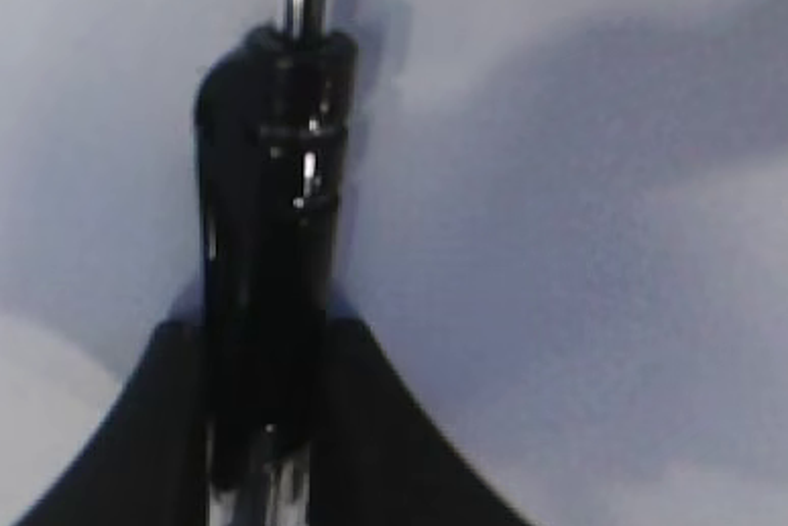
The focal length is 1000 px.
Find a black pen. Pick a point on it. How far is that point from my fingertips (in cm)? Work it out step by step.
Where the fingertips would meet: at (255, 350), depth ≈ 12.1 cm
Black pen: at (271, 113), depth ≈ 9.8 cm
Ahead = object depth - fingertip depth = 9.8 - 12.1 = -2.3 cm
Right of the fingertips ≈ 0.2 cm
Down from the fingertips ≈ -2.8 cm
Distance = √(ahead² + right² + down²) = √((-2.3)² + 0.2² + (-2.8)²) = 3.6 cm
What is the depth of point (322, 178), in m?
0.103
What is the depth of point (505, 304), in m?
0.115
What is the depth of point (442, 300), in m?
0.116
